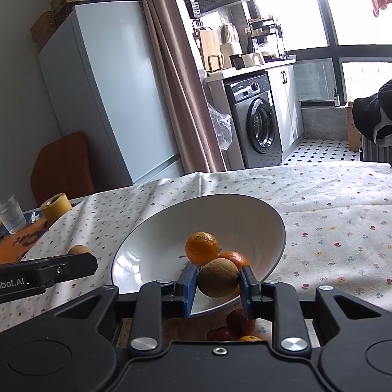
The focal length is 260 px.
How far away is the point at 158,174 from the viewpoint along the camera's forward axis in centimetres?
122.3

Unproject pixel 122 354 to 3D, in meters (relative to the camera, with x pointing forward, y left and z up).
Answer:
(0.053, 0.020, -0.039)

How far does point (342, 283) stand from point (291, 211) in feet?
0.494

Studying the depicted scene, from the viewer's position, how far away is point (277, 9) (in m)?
2.133

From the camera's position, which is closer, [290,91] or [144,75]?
[144,75]

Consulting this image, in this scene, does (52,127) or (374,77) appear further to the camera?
(374,77)

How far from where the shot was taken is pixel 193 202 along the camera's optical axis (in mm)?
371

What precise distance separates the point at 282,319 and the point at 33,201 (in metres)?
1.517

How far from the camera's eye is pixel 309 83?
7.873ft

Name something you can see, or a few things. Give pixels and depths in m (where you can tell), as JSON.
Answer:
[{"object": "oranges", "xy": [201, 248], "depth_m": 0.282}, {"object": "white bowl", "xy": [158, 236], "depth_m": 0.349}, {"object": "small orange", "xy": [248, 338]}]

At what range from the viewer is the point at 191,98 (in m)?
1.249

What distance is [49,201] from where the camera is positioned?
1.984ft

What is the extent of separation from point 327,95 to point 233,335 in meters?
2.821

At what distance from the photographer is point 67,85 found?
3.449 ft

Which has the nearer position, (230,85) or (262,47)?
(230,85)

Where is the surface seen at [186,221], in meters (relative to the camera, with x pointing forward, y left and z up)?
(0.361, 0.014, -0.035)

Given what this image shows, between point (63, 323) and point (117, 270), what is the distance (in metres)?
0.232

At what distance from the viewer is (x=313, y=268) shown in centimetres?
24.3
